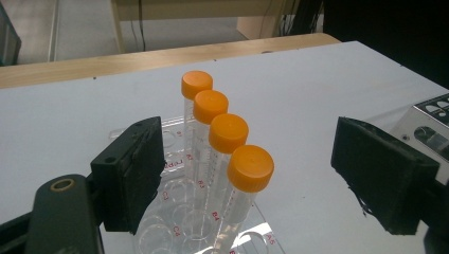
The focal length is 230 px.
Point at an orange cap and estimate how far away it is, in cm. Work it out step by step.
Position in the image: (251, 163)
Edges: (241, 190), (258, 147)
Apparent size = √((258 − 241)² + (190 − 147)²) = 46 px
Actual size ≈ 2.2 cm
Distance = focal length × actual size / apparent size = 230 × 2.2 / 46 = 11.0 cm
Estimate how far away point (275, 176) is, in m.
0.25
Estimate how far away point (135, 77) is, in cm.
35.2
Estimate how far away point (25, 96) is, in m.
0.29
